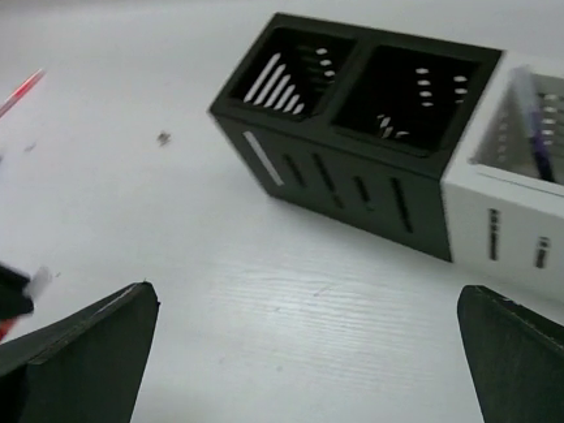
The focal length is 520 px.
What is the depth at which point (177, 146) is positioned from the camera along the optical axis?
57.2cm

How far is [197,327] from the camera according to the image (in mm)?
453

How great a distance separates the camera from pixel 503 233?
0.316 metres

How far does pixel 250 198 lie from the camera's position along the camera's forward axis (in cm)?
50.3

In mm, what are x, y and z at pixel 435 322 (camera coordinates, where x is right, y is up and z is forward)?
(118, -85, 386)

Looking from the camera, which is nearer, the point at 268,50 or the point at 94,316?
the point at 94,316

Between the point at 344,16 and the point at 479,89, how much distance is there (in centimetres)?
30.6

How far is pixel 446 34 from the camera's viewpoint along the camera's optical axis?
52.2cm

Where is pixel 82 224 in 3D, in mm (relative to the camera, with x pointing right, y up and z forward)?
(-214, -14, 560)

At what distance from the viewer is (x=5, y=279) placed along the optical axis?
1.129ft

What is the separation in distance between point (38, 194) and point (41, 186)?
0.011 metres

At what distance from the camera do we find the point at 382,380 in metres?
0.378

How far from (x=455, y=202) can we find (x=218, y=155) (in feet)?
0.966

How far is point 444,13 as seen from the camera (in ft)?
1.760

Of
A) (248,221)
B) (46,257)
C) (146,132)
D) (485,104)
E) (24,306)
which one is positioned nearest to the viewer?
(485,104)

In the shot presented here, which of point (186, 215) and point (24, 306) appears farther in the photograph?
point (186, 215)

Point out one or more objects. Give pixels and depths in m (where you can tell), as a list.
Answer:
- purple pen [530, 109]: 0.318 m
- white container [556, 147]

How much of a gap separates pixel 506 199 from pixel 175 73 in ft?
1.525
